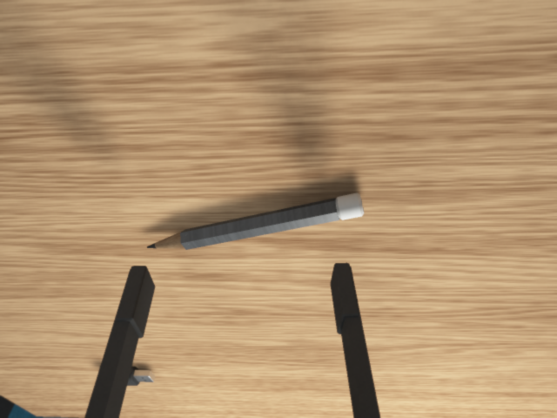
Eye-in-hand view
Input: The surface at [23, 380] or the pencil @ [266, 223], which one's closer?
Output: pencil @ [266, 223]
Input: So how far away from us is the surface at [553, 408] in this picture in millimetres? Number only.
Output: 307
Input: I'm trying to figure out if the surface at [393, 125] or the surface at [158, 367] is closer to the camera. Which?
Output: surface at [393, 125]
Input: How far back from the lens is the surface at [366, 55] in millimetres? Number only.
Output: 106
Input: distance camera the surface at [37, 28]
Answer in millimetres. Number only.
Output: 104
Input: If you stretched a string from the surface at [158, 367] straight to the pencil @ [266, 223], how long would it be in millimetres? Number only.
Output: 193
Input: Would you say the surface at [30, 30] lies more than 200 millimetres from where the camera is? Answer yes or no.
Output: No.
